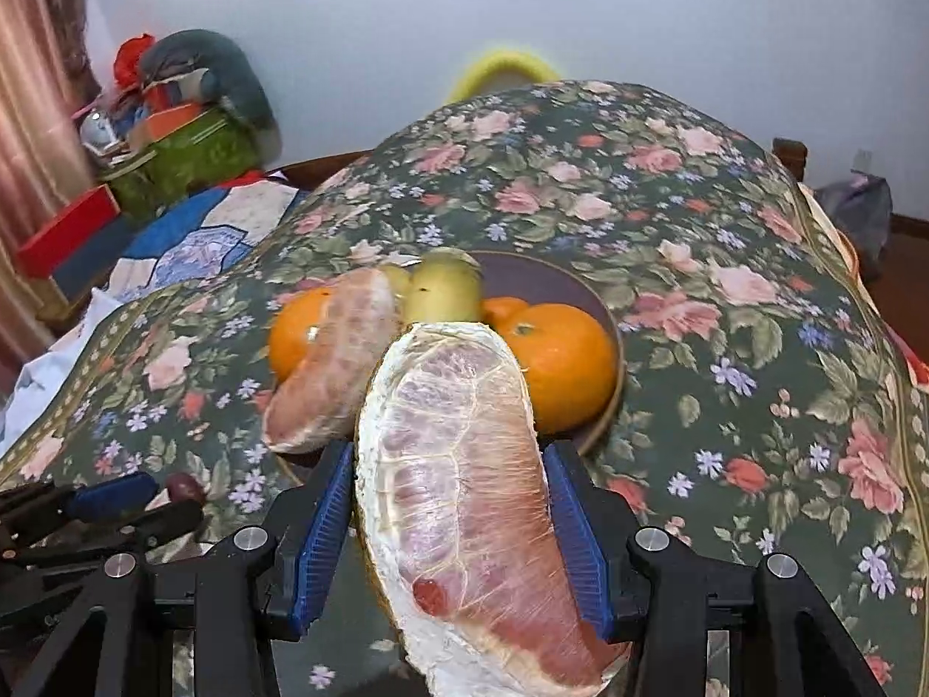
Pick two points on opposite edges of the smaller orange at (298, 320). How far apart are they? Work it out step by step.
True size ≈ 5.0 cm
Endpoints: (272, 371), (315, 288)
Size in pixels = √((315 - 272)² + (371 - 288)²) = 93 px
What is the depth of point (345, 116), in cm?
145.7
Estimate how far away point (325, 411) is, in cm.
19.4
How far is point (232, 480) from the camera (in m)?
0.227
